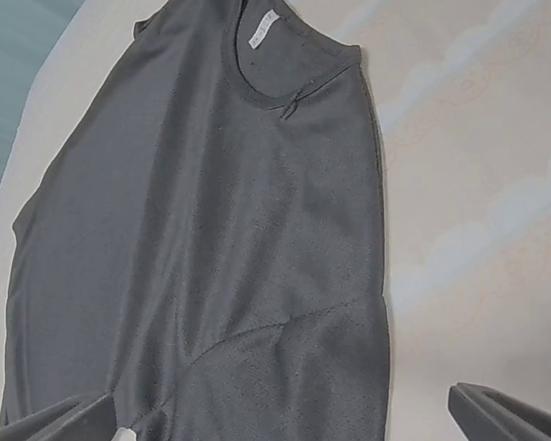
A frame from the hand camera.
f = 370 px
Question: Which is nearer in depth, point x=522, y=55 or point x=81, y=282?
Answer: Point x=522, y=55.

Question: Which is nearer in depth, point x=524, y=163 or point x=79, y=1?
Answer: Point x=524, y=163.

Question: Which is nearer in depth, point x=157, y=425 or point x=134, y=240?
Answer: Point x=157, y=425.

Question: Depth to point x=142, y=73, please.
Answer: 397 millimetres.

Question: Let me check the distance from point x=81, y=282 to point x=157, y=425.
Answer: 203 millimetres.

